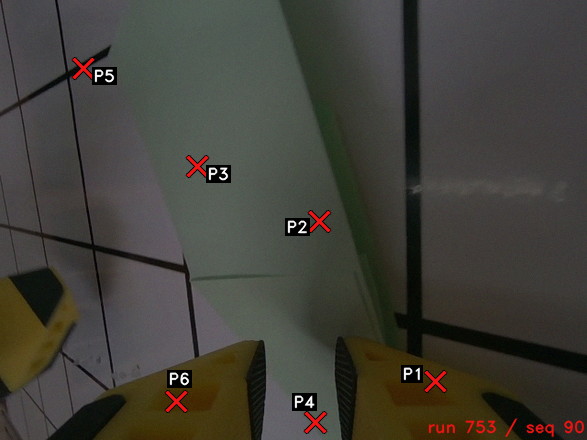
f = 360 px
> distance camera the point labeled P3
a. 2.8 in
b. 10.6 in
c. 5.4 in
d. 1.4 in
c.
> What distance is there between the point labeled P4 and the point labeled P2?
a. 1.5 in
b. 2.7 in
b.
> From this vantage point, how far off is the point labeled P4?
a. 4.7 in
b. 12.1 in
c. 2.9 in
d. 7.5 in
a.
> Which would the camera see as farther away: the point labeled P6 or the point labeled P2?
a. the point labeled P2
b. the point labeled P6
a.
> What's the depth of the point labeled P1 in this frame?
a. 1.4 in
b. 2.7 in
b.
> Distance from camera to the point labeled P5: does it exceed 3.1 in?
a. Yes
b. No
a.
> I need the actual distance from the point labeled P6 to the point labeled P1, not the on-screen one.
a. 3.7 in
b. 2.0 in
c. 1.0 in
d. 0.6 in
b.
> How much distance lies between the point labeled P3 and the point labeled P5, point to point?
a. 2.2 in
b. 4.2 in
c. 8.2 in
b.
